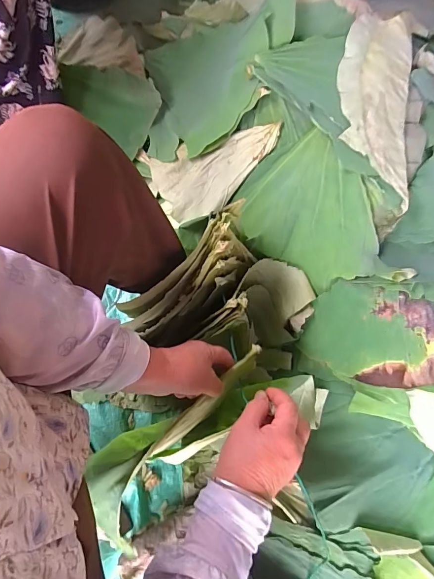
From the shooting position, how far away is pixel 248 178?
26.59 inches

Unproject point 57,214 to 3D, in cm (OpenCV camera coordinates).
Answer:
(-14.1, -6.6, 32.4)

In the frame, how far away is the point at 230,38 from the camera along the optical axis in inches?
30.01

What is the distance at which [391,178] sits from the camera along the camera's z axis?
0.630m

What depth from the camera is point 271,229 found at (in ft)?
2.127

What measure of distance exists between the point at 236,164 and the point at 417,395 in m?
0.479

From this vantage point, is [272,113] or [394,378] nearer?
[394,378]

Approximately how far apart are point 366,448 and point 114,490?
0.375 metres

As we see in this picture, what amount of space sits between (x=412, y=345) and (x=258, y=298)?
0.244 metres

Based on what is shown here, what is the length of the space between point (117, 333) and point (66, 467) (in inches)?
4.68

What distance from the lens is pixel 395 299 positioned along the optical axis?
605 mm

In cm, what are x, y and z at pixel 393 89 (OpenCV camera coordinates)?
(28.9, -32.8, 65.9)

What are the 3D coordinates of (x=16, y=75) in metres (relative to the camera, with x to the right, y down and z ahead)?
(-0.321, -0.339, 0.594)

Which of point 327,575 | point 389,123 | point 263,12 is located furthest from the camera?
point 263,12

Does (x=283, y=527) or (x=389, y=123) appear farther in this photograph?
(x=389, y=123)

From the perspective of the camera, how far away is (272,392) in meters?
0.391

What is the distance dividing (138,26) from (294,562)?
112.4 centimetres

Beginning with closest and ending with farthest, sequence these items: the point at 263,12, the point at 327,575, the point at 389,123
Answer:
the point at 327,575, the point at 389,123, the point at 263,12

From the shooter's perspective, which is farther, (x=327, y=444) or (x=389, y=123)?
(x=389, y=123)

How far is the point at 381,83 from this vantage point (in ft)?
2.123

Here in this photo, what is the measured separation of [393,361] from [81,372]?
0.468 metres

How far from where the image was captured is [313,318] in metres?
0.620

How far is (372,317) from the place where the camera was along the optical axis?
1.969 ft
